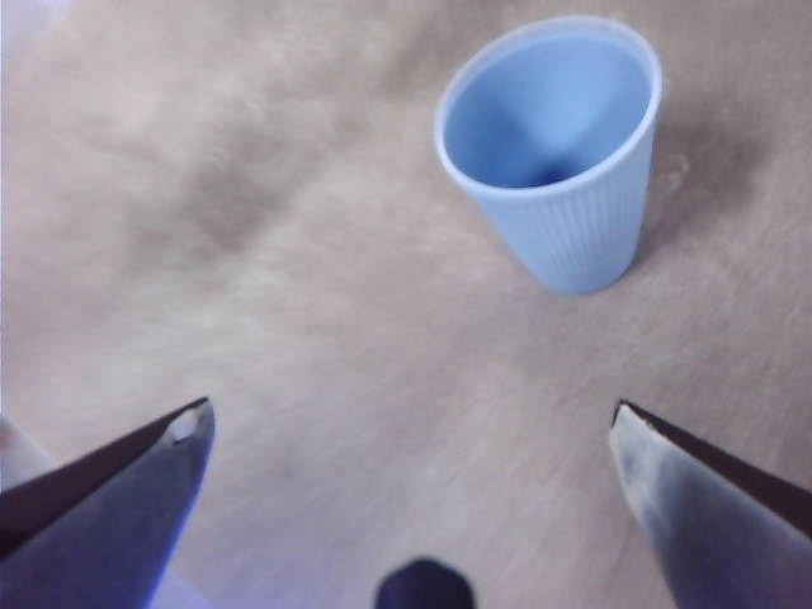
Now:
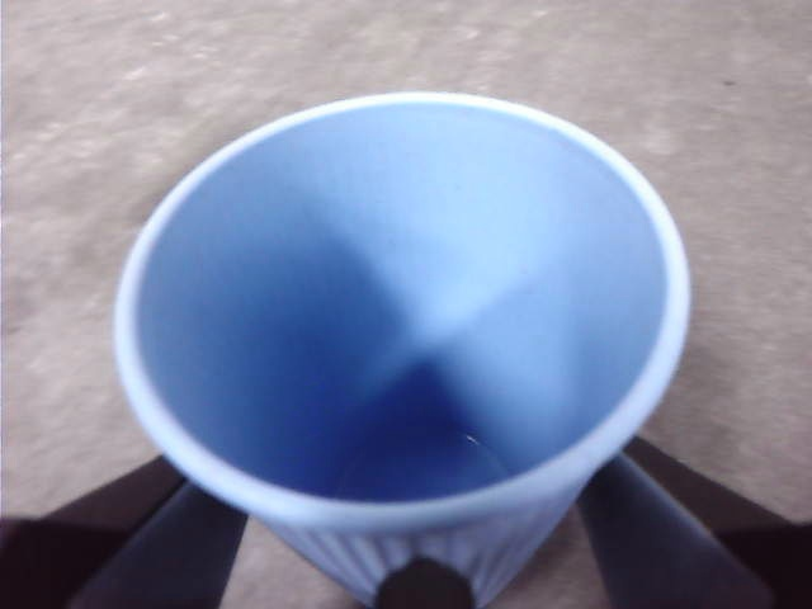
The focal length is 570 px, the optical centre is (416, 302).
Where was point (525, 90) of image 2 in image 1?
out of view
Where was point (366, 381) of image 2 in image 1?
[534, 175]
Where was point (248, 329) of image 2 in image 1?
[484, 145]
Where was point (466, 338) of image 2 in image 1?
[589, 145]
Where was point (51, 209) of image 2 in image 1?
[313, 98]
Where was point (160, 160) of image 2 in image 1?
[375, 53]
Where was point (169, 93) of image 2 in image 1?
out of view
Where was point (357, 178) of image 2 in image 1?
[531, 66]
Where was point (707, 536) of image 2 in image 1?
on the gripper
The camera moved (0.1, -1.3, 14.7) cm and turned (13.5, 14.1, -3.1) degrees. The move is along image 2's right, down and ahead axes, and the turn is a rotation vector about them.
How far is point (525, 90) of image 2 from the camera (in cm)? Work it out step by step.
Same point in image 1: out of view, so can't triangulate
Estimated depth ≈ 29.6 cm
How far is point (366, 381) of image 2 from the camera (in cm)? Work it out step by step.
Same point in image 1: (534, 175)
Lens distortion: small
Without the rotation = (534, 175) rotated by (-13.5, -14.1, 3.1) degrees = (393, 316)
Disparity in y = 316 - 381 = -65 px
Pixels from centre = 316 - 302 = 14 px
Depth = (focal length * move down - pixels from centre * move ahead) / disparity = (570 * (-1.3) - 14 * 14.7) / (-65) = (-741 - 205.8) / (-65) = -946.8 / (-65) = 14.6 cm
